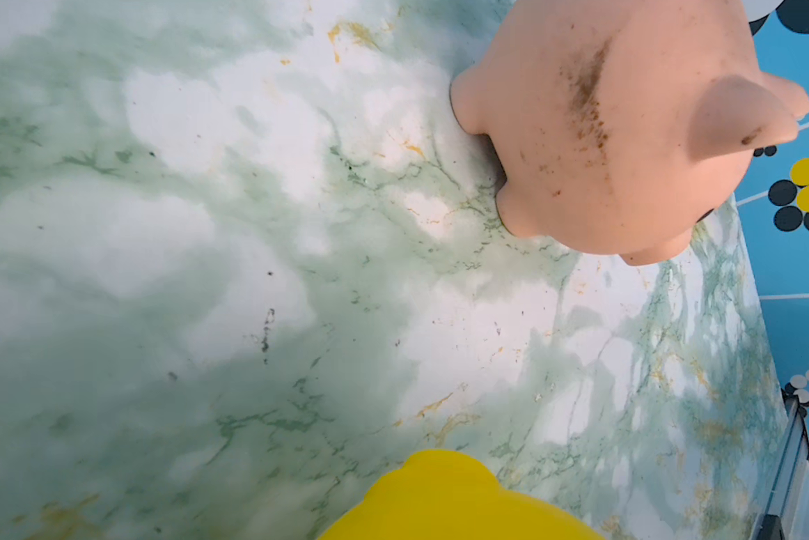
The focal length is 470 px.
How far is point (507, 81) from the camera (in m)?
0.169
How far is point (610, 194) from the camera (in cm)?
16.4
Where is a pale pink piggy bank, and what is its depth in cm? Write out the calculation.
Location: (619, 93)
Edges: (517, 0), (722, 202)
Apparent size = sqrt((722 - 517)**2 + (202 - 0)**2) = 288 px
Real size ~ 9.8 cm
Distance from the camera = focal length * real size / apparent size = 470 * 9.8 / 288 = 16.0 cm
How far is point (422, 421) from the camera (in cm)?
15.8
